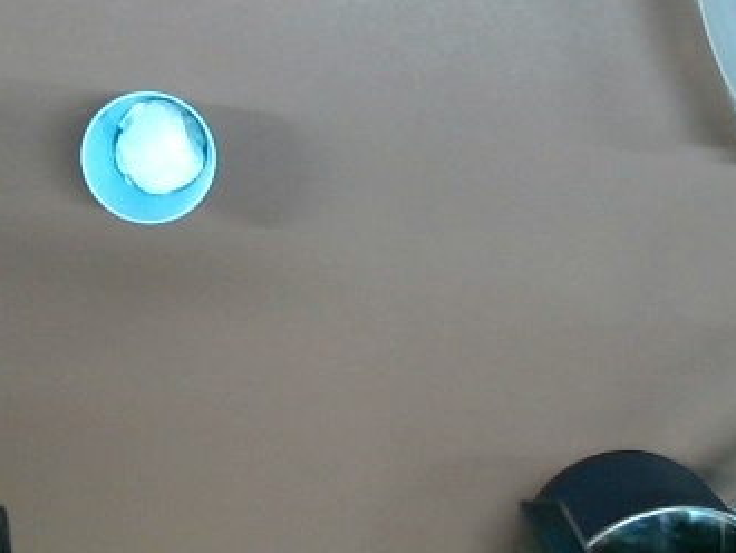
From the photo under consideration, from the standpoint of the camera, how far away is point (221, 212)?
0.576m

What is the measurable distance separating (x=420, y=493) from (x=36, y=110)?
15.14 inches

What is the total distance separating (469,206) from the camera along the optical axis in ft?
1.949

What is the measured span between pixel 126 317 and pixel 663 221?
38.0 centimetres

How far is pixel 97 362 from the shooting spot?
59.7 cm

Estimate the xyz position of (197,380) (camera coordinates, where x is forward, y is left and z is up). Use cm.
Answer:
(60.9, 12.0, -7.2)

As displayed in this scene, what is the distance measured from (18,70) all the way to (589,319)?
426 mm

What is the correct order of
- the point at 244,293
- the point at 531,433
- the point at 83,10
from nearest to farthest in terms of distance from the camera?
the point at 83,10 → the point at 244,293 → the point at 531,433

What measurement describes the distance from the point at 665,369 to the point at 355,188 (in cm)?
26.6

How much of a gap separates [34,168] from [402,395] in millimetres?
299

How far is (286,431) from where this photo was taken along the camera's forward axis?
62.9 cm

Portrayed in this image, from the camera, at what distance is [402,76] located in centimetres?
56.3

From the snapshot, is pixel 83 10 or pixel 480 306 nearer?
pixel 83 10

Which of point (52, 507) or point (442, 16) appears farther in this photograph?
point (52, 507)

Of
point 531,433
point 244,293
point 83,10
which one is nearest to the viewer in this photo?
point 83,10

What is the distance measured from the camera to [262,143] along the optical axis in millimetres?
565

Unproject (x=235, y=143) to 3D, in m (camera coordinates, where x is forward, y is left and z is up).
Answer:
(0.563, 0.088, 0.088)

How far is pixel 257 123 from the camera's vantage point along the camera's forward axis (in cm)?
56.1

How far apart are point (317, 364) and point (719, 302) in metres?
0.292

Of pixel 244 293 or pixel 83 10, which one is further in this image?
pixel 244 293

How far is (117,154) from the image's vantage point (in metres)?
0.554

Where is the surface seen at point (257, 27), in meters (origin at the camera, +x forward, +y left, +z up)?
(0.543, 0.071, 0.160)

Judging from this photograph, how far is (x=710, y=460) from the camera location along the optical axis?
2.213 feet
